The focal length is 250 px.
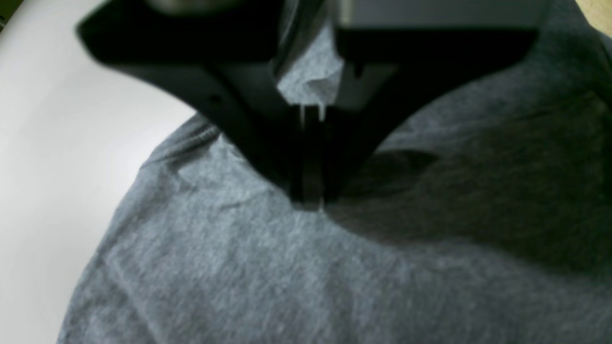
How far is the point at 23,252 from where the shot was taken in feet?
0.807

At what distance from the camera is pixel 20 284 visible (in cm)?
23.2

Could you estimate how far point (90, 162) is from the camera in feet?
0.836

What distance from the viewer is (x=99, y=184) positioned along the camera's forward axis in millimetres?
238

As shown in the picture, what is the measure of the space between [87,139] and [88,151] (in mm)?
19

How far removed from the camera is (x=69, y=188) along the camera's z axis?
0.252 meters

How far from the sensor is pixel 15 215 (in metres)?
0.271

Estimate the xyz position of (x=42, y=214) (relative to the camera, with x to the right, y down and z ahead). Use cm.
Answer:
(-26.3, 4.2, 25.4)

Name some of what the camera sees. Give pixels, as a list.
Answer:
- T-shirt [287,277]

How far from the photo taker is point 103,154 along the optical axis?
252mm

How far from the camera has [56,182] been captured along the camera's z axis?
26.3 cm

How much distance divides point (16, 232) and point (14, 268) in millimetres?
39

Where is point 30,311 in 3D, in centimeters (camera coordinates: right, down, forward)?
(-24.5, 12.5, 21.8)
